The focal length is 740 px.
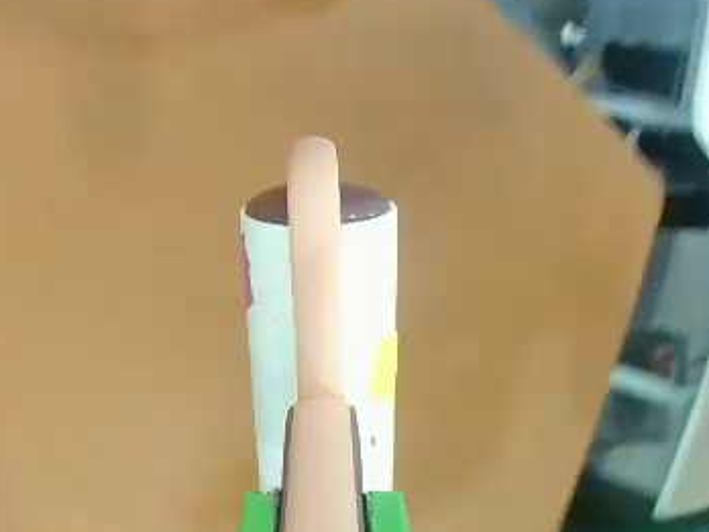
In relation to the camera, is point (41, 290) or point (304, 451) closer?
point (304, 451)

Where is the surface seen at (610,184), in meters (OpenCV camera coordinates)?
(0.320, -0.106, 0.889)

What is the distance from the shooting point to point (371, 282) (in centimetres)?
17.2

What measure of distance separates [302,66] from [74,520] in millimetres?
342

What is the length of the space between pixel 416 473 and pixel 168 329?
0.344 metres

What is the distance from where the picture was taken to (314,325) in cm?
15.1

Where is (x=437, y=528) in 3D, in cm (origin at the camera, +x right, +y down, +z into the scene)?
(9.1, 28.1, 75.8)

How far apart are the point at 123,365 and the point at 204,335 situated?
6.3 centimetres

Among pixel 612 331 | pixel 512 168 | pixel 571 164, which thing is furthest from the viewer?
pixel 612 331

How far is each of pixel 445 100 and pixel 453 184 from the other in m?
0.076

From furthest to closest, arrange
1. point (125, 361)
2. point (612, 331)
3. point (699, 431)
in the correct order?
point (699, 431)
point (612, 331)
point (125, 361)

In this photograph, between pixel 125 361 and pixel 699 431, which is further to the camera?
pixel 699 431

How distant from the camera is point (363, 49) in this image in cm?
53.6

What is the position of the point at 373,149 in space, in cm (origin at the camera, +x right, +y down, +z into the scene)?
(1.5, -9.0, 56.7)

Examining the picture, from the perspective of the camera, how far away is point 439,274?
0.661m

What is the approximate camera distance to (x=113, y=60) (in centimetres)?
39.9

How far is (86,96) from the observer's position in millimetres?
392

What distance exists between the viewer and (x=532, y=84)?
0.710 meters

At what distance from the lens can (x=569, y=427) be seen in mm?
952

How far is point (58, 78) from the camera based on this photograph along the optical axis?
37.7 centimetres

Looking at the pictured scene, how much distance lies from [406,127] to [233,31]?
0.604 feet

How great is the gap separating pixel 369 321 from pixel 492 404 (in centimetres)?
63.7

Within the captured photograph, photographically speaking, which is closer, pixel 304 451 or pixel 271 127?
pixel 304 451
